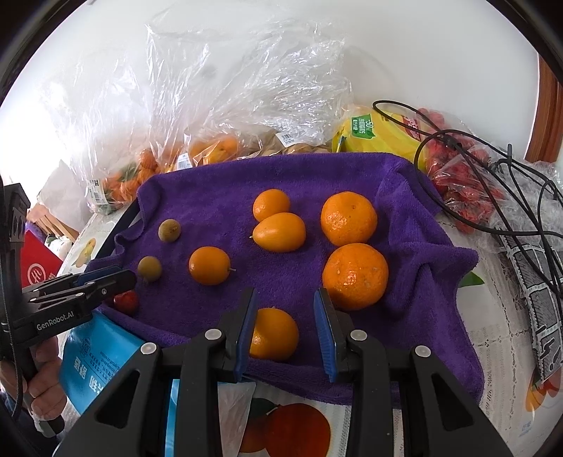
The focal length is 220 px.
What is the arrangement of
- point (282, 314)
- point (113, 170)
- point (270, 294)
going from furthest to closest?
point (113, 170) → point (270, 294) → point (282, 314)

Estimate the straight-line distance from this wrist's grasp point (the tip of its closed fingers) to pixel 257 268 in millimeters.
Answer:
54

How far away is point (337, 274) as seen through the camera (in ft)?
0.41

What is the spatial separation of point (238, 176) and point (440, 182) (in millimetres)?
226

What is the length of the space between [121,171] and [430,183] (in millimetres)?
474

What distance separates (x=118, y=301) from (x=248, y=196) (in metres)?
0.18

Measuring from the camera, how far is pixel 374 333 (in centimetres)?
12.2

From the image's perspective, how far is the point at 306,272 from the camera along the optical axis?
164mm

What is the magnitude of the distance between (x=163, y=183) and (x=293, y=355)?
0.925ft

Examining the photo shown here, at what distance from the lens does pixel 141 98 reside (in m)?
0.26

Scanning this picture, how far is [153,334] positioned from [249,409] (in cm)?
7.9

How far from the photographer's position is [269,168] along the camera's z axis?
0.24 metres

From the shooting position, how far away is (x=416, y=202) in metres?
0.14

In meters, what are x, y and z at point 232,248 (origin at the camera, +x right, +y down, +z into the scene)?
(-0.049, 0.009, 0.196)

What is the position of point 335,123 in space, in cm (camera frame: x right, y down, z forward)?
(5.8, -13.5, 22.2)

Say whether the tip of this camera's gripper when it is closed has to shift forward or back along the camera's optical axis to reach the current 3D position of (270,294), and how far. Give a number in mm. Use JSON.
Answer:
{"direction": "forward", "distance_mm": 29}

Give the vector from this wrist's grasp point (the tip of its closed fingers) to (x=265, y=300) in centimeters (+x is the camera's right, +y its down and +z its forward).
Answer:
(-1.6, 0.8, 2.7)

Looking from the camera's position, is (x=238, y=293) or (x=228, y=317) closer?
(x=228, y=317)

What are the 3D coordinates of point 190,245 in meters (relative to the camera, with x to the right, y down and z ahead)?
(-0.099, 0.007, 0.210)

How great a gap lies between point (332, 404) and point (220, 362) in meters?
0.09

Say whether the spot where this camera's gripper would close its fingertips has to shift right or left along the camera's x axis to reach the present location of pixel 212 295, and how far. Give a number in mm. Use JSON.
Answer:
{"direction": "left", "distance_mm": 62}

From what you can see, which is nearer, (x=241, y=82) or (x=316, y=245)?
(x=316, y=245)

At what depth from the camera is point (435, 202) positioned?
0.15 metres

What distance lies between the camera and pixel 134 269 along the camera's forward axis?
0.20 metres

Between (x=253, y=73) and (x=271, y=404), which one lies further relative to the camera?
(x=253, y=73)

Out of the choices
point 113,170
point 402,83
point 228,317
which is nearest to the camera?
point 228,317

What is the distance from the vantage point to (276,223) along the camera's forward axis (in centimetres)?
17.0
